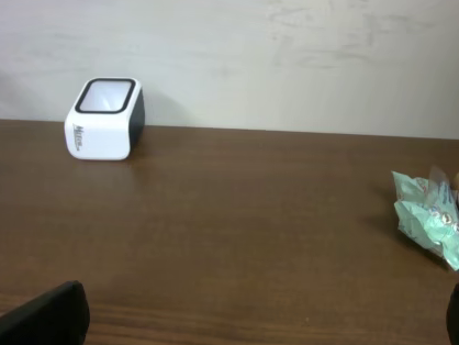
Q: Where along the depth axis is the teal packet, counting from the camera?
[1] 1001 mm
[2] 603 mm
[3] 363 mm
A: 3
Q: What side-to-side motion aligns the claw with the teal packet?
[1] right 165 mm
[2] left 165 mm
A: 1
